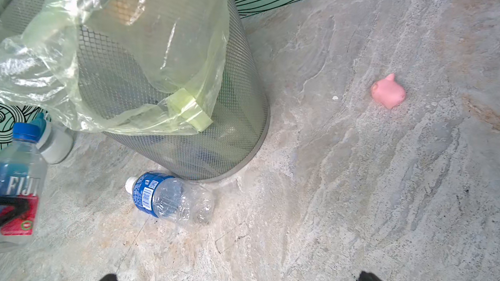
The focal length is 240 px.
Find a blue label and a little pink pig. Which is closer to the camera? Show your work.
Blue label: pixel (148, 181), depth ≈ 36.5 cm
Little pink pig: pixel (388, 93), depth ≈ 31.7 cm
Depths: 31.7 < 36.5
Closer: little pink pig
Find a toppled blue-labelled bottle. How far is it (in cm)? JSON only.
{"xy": [176, 200], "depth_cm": 33.1}
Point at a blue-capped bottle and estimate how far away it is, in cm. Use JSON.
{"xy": [16, 177], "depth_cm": 33.0}
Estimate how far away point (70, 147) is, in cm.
60.4
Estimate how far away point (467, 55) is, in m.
0.320
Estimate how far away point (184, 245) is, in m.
0.366
